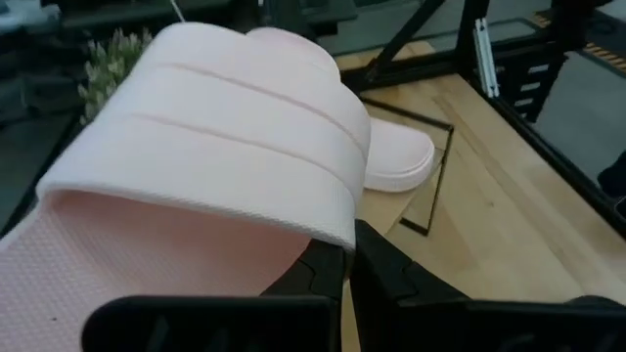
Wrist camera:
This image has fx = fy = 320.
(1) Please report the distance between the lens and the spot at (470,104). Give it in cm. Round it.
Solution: The spot at (470,104) sits about 62 centimeters away.
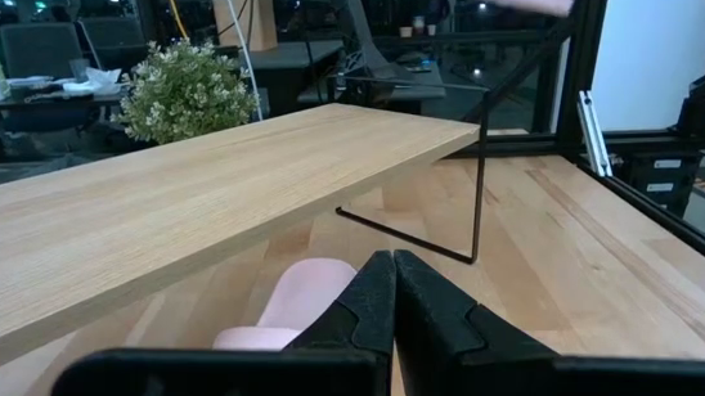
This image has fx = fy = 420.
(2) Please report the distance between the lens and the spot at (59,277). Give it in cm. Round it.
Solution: The spot at (59,277) sits about 19 centimeters away.
